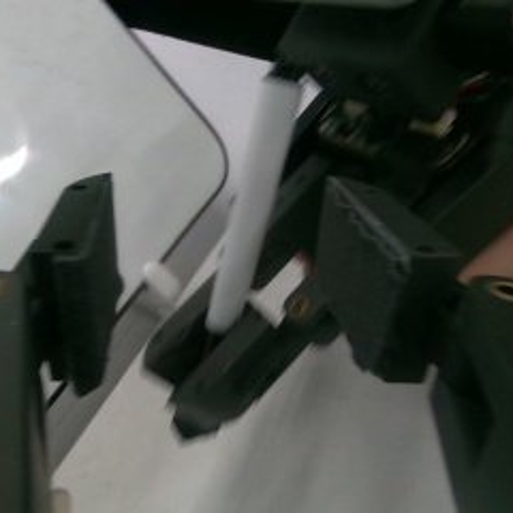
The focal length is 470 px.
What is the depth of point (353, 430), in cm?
22.0
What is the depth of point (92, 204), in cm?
9.6
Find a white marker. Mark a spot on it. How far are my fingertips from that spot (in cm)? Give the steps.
Where the fingertips would meet: at (210, 236), depth ≈ 10.8 cm
White marker: at (278, 90), depth ≈ 11.8 cm
Forward = object depth - fingertip depth = 11.8 - 10.8 = 1.0 cm
Right of the fingertips ≈ 1.8 cm
Down from the fingertips ≈ -3.8 cm
Distance = √(forward² + right² + down²) = √(1.0² + 1.8² + (-3.8)²) = 4.3 cm
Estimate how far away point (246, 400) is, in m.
0.140
